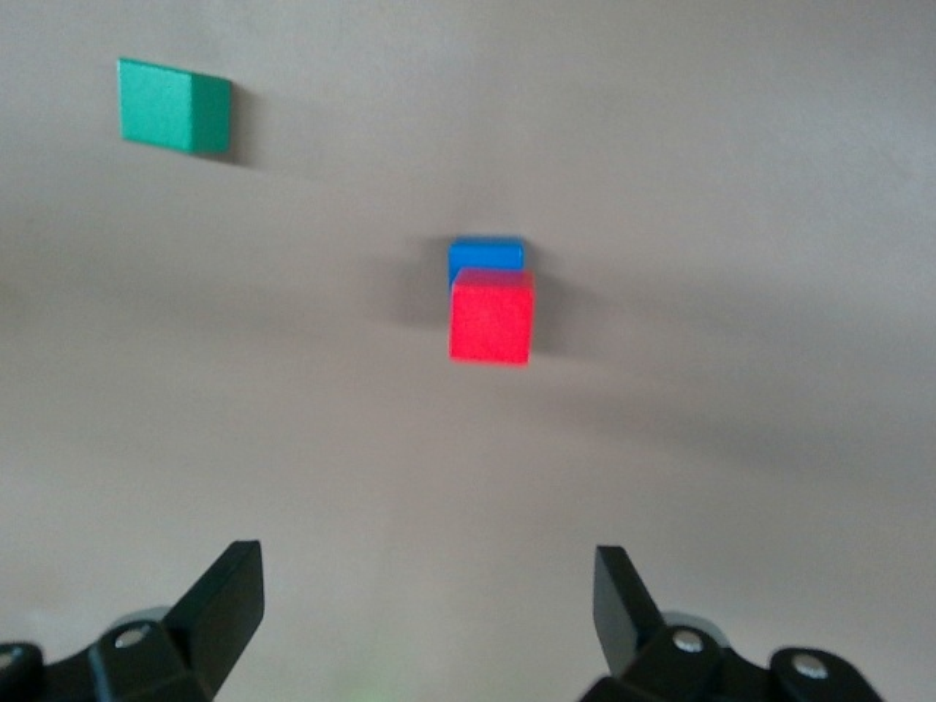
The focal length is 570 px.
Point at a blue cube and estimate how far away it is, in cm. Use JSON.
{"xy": [486, 255], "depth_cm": 37.6}
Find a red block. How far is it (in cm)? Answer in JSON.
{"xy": [492, 318], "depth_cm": 33.5}
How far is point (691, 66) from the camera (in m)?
0.367
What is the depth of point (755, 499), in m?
0.472
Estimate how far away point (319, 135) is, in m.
0.401
